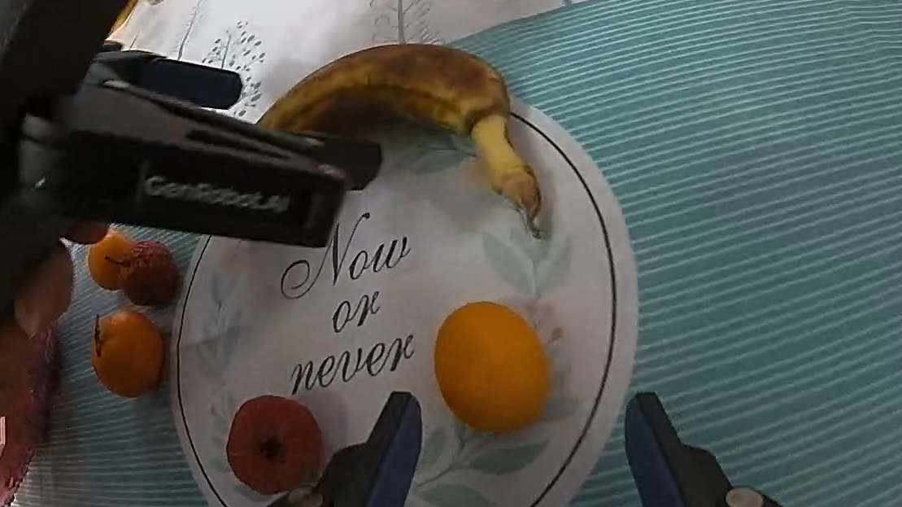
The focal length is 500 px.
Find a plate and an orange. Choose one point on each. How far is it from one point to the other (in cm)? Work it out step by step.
Plate: pixel (603, 235), depth ≈ 16.0 cm
Orange: pixel (490, 366), depth ≈ 12.7 cm
Gap across the image ≈ 5.0 cm
Depth gap = 16.0 - 12.7 = 3.3 cm
Straight-line distance = √(gap across the image² + depth gap²) = √(5.0² + 3.3²) = 6.0 cm
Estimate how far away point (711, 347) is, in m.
0.14
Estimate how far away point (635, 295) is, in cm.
15.1
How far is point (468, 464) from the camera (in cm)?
14.4
